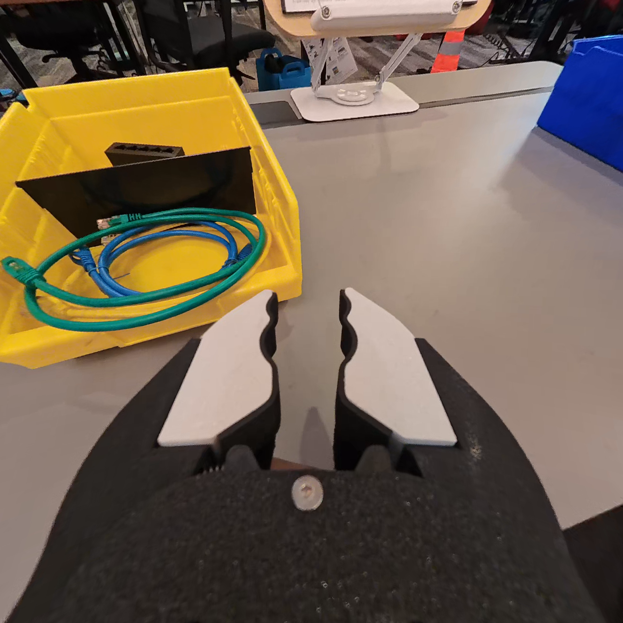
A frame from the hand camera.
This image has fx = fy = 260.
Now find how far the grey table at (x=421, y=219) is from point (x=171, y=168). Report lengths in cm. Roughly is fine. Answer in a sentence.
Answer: The vector from point (x=171, y=168) to the grey table at (x=421, y=219) has a length of 27 centimetres.
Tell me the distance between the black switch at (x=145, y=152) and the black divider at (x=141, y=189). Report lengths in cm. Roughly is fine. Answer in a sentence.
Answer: A string stretched from the black switch at (x=145, y=152) to the black divider at (x=141, y=189) would measure 8 centimetres.
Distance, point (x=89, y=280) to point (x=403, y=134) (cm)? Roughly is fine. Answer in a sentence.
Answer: As the crow flies, point (x=89, y=280) to point (x=403, y=134) is 49 centimetres.
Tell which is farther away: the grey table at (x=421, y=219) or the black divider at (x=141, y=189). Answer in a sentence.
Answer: In this photo, of the grey table at (x=421, y=219) and the black divider at (x=141, y=189), the more distant one is the grey table.
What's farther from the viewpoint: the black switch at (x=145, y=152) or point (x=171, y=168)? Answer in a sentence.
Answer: Between the black switch at (x=145, y=152) and point (x=171, y=168), the object deeper in the scene is the black switch at (x=145, y=152).
